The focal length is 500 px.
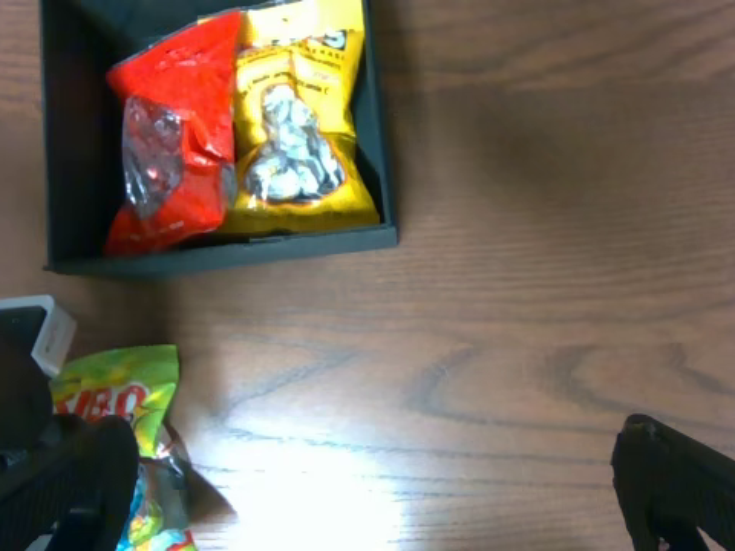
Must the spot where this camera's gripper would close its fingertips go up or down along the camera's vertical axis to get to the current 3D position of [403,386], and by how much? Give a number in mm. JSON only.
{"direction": "down", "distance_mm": 40}

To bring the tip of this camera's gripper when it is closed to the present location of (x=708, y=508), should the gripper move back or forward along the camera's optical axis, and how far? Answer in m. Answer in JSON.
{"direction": "back", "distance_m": 0.027}

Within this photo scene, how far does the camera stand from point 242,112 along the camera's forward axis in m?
0.31

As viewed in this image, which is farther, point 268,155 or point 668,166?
point 668,166

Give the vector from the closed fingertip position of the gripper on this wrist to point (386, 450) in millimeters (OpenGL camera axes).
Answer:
(12, -83, -238)

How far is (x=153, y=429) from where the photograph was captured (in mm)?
316

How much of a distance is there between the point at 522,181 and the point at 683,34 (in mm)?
153

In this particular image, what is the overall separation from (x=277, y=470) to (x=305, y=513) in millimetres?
34

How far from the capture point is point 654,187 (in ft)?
1.09

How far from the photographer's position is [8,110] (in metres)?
0.37

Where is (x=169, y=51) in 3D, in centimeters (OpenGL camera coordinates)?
(-13.0, 14.7, -32.4)

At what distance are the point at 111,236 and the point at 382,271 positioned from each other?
175 mm

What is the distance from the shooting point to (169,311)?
1.152 ft

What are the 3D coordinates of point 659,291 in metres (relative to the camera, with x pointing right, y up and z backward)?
(0.194, -0.011, -0.327)

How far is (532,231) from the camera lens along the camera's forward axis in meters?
0.34

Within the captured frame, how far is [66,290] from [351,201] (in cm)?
22.0

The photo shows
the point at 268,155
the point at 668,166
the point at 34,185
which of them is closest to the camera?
the point at 268,155

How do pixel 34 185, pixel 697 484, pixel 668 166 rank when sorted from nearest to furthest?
pixel 697 484, pixel 668 166, pixel 34 185

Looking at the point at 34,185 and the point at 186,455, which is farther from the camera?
the point at 34,185

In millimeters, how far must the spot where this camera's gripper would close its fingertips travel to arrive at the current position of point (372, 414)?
247

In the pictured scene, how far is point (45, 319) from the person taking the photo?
0.26 m

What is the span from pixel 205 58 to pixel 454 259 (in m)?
0.20

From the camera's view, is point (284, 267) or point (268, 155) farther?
point (284, 267)

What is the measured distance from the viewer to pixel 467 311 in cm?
33.6

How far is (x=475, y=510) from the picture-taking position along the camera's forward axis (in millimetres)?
325

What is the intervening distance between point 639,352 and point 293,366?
0.23m

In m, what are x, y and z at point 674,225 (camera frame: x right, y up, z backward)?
(0.206, 0.033, -0.330)
